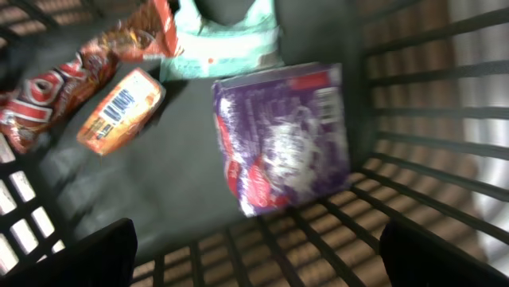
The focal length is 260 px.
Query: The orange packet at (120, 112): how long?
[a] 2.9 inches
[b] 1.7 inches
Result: [a]
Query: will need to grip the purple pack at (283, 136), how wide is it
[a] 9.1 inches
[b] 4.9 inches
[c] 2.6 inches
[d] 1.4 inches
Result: [b]
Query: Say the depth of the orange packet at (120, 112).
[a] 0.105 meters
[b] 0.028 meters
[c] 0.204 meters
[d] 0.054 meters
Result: [c]
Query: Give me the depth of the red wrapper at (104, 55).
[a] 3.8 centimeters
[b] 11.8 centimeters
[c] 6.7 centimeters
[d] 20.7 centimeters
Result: [d]
